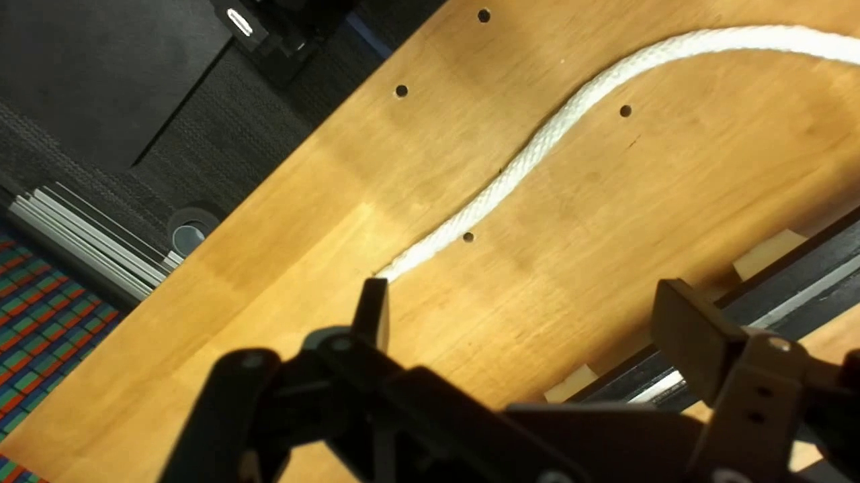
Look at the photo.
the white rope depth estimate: 36cm.
